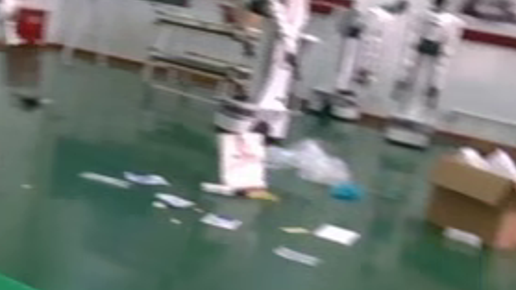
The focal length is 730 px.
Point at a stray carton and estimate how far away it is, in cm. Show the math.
Position in the image: (481, 202)
Edge pixels: (482, 241), (500, 175)
Size in pixels = sqrt((500 - 482)^2 + (241 - 175)^2) = 68 px
Real size: about 36.8 cm
Distance = focal length * real size / size in pixels = 730 * 36.8 / 68 = 395.1 cm
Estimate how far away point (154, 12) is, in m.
6.694
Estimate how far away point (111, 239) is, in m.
3.154
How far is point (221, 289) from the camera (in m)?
2.861
